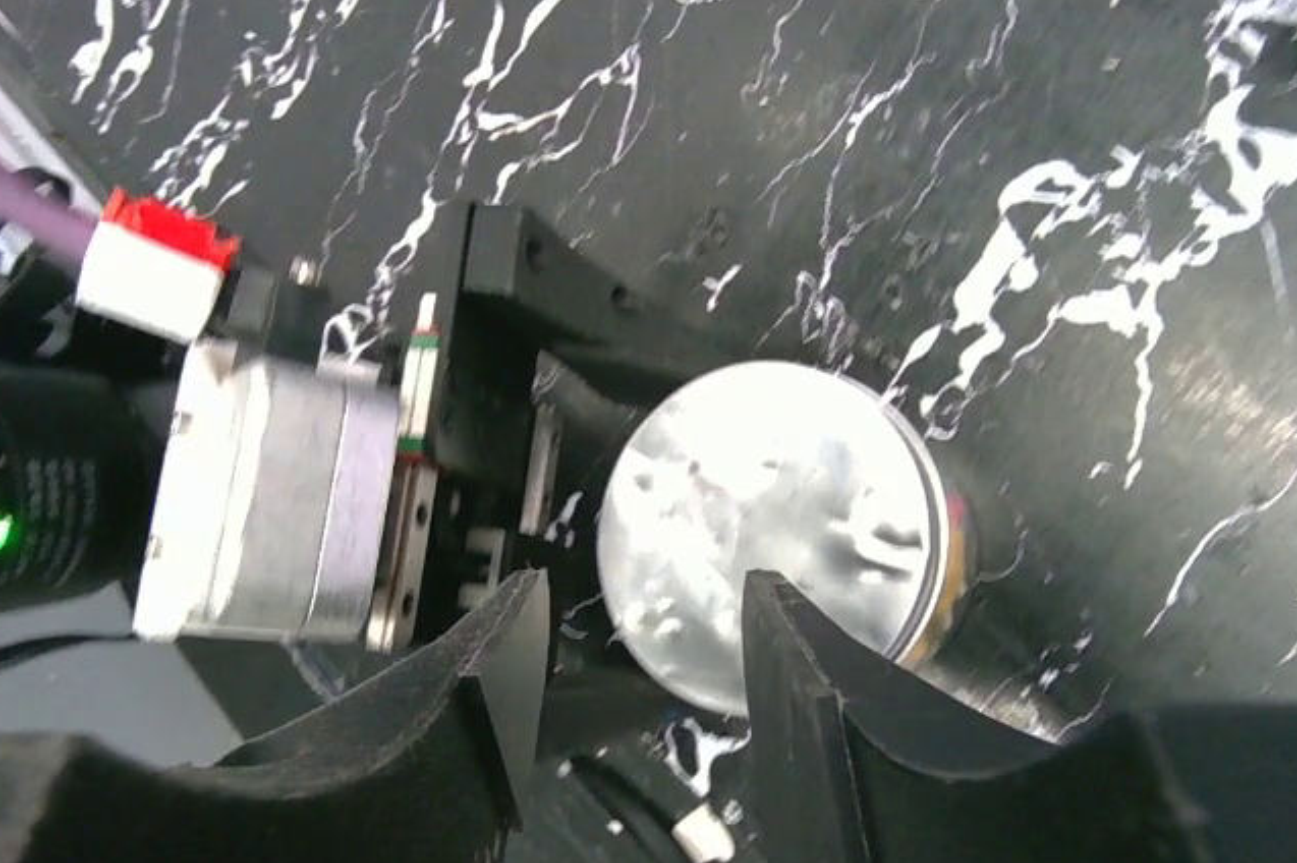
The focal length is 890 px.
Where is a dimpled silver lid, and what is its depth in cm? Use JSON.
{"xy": [776, 475], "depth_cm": 20.2}
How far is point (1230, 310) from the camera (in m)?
0.223
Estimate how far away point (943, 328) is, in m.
0.256
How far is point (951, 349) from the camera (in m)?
0.254
